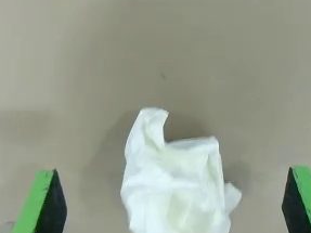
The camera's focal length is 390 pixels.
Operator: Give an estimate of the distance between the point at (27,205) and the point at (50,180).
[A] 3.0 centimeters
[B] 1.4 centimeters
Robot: B
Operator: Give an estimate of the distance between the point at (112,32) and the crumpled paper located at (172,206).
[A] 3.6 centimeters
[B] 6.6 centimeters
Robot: B
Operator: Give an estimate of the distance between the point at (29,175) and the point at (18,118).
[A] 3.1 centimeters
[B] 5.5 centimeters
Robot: A
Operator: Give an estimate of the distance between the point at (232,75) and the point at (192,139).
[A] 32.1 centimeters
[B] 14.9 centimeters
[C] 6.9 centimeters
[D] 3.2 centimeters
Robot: D
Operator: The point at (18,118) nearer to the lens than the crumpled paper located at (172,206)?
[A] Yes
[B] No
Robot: B
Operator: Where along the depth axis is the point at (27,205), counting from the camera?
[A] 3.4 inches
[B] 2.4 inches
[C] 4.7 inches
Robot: C
